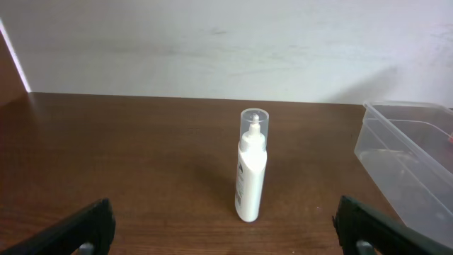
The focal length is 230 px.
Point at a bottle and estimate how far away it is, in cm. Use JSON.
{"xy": [252, 153], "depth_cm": 24.5}
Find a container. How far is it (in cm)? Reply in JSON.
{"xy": [403, 151], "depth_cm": 29.0}
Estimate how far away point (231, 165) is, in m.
0.385
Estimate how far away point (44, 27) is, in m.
0.544
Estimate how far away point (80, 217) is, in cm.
7.5
